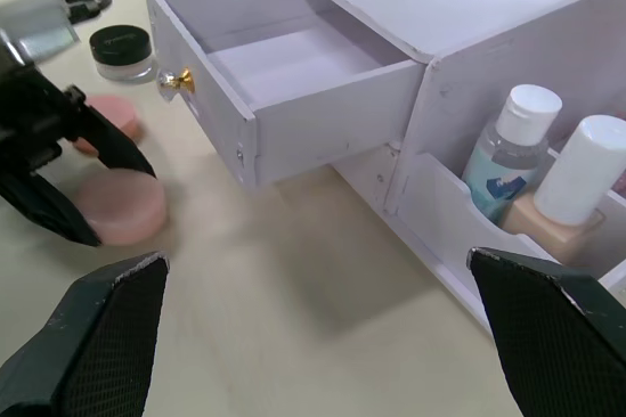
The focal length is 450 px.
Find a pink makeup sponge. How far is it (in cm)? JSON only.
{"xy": [121, 202], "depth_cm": 27.7}
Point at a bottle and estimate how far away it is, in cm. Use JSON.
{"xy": [511, 147], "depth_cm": 20.7}
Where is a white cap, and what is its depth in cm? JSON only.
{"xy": [600, 150], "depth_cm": 17.5}
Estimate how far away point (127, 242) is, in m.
0.274
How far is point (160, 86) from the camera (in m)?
0.234
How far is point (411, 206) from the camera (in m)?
0.267
